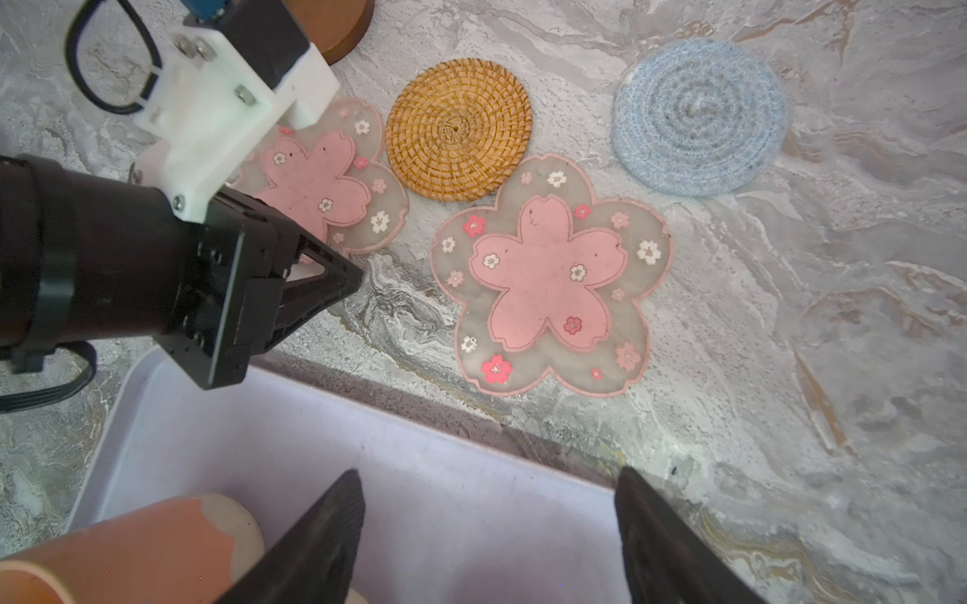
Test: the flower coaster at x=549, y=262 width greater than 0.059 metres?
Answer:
yep
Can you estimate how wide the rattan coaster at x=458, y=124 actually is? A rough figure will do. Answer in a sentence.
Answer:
That'd be about 0.11 metres.
